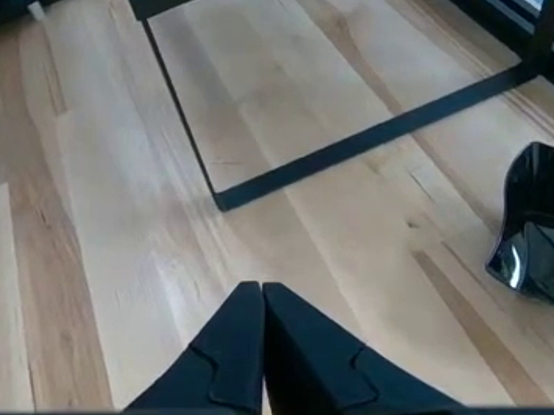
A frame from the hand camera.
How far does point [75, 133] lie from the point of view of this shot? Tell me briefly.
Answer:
I'd say 37.4 centimeters.
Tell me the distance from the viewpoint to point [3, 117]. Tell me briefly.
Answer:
Depth: 39.7 centimeters.
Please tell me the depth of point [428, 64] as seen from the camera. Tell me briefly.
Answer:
About 36.5 centimeters from the camera.
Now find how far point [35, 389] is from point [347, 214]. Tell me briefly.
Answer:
Just about 20.1 centimeters.
